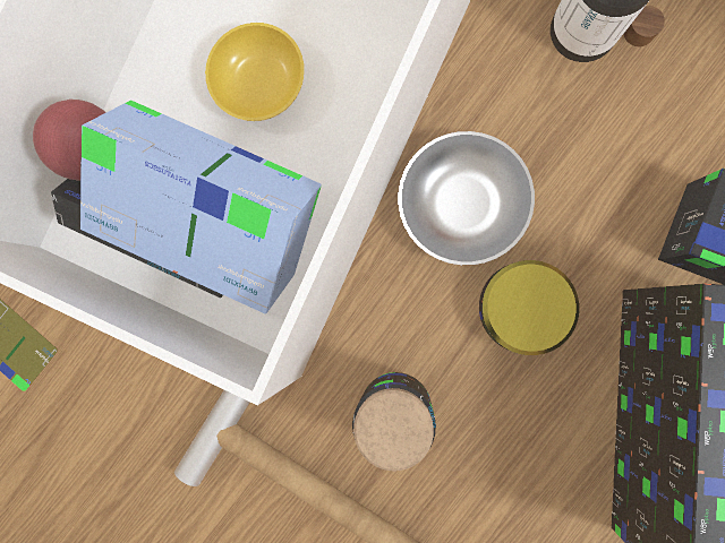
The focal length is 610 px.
depth of the cylinder at column 645, row 26	557 mm
camera proximity pixel column 296, row 194 vs the bowl at column 466, row 198	Pixel column 296, row 194
the can at column 529, row 308 camera distance	536 mm
pixel column 489, row 442 z distance from camera	566 mm
lens-to-pixel column 318, row 146 distance	592 mm
